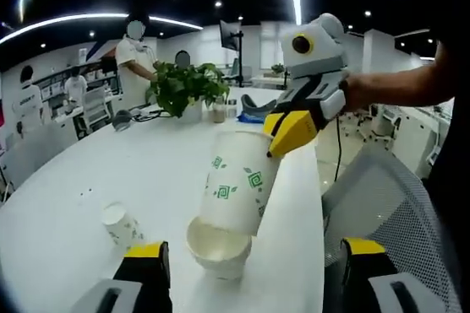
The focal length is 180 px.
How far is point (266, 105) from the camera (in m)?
0.779
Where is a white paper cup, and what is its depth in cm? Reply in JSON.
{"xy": [241, 180], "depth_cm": 13.8}
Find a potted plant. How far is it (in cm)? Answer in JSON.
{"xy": [180, 88], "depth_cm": 64.2}
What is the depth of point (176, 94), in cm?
67.6
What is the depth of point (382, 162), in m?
0.276
